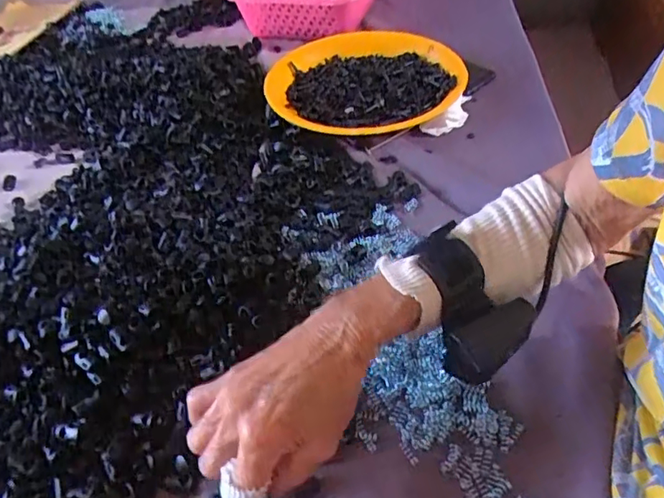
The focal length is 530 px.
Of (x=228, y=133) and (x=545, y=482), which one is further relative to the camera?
(x=228, y=133)

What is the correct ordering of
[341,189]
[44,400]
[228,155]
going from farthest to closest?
[228,155]
[341,189]
[44,400]

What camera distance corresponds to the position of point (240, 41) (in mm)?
865

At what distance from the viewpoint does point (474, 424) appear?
374 millimetres

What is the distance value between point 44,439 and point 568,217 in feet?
1.308

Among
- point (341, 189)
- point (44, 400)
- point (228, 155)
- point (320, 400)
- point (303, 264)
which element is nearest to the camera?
point (320, 400)

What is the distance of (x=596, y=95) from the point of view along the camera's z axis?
1648 mm

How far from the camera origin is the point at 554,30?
155.3 cm

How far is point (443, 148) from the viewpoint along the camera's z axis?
23.91 inches

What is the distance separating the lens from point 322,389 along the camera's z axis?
0.981 feet

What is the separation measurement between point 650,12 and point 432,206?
58.18 inches

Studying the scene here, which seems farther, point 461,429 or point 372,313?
point 461,429

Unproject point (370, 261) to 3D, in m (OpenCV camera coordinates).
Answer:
(0.036, 0.012, 0.490)

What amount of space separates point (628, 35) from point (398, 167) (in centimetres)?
140.9

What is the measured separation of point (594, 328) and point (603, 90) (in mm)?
1507

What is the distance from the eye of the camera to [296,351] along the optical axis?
31.3 centimetres

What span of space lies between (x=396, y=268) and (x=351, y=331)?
63 millimetres

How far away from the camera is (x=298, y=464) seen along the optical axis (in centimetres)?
30.3

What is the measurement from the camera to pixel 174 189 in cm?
56.2

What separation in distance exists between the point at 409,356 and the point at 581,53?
152.4cm

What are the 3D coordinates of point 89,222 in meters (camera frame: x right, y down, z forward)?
(-0.226, -0.024, 0.518)

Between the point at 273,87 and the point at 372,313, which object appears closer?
the point at 372,313

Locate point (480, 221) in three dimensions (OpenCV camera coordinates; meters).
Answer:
(0.105, -0.020, 0.371)
